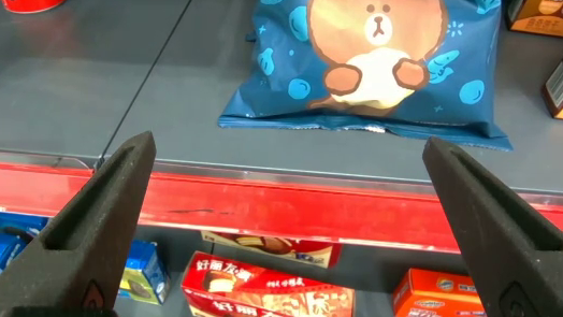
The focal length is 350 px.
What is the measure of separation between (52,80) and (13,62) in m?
0.052

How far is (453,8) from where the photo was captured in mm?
204

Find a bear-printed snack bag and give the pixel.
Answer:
(376, 37)

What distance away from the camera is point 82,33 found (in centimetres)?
33.4

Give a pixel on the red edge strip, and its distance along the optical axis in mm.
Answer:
[356, 204], 224 mm

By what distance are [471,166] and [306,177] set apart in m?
0.126

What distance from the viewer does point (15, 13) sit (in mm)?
361

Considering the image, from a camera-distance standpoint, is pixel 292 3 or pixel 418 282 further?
pixel 418 282

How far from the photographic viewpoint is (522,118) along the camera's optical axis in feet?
0.888

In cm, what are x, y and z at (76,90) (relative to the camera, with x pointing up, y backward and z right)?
(5.5, -27.7, -16.5)

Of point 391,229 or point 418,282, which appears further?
point 418,282

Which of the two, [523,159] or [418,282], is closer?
[523,159]

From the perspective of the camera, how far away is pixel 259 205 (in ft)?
0.753

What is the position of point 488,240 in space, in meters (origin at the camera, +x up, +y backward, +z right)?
(-0.021, -0.090, 0.052)

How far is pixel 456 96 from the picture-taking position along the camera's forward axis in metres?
0.223

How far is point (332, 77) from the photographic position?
0.214 metres

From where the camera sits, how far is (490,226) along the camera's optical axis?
3.52 inches

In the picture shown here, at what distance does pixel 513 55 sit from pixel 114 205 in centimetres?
36.9

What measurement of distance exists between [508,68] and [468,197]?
278 millimetres
